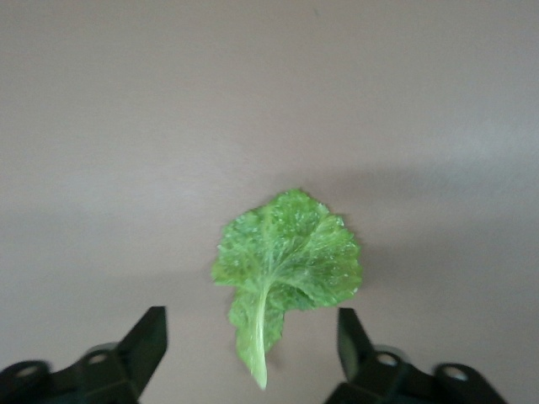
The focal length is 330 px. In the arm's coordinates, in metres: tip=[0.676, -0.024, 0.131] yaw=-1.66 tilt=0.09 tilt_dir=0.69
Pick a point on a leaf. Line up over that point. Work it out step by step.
Leaf: pixel (289, 252)
Spot straight below the gripper: (269, 273)
Offset right in the image ~ 0.018 m
Offset up in the image ~ 0.018 m
Image right, in the arm's axes = (cos(yaw), sin(yaw)) = (cos(-1.66), sin(-1.66)) = (-0.089, -0.996)
Image up, in the arm's axes = (-sin(yaw), cos(yaw)) = (0.996, -0.089)
Move = offset right * image right + offset up * image up = 0.018 * (-0.089, -0.996) + 0.018 * (0.996, -0.089) = (0.016, -0.020) m
New position = tip + move = (0.676, -0.024) + (0.016, -0.020) = (0.692, -0.044) m
Distance to move = sqrt(0.016**2 + (-0.020)**2) = 0.026 m
Lined up already (within 0.02 m)? 0.026 >= 0.02, so no
